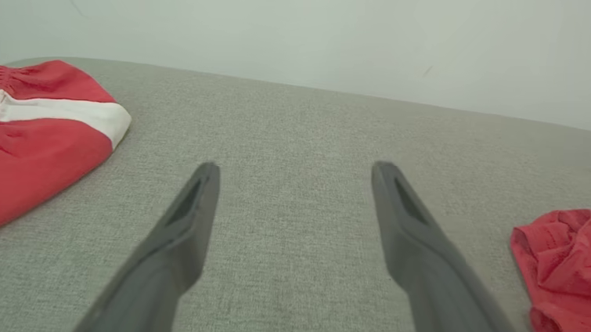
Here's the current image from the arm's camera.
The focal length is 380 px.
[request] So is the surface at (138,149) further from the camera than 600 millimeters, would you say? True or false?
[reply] False.
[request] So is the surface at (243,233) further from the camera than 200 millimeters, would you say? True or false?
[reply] True.
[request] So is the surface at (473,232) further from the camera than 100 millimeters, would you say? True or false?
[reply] True.
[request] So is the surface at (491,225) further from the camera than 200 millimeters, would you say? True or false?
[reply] True.
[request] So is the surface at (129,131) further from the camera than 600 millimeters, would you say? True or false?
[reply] False.
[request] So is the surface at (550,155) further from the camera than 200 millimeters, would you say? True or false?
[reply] True.
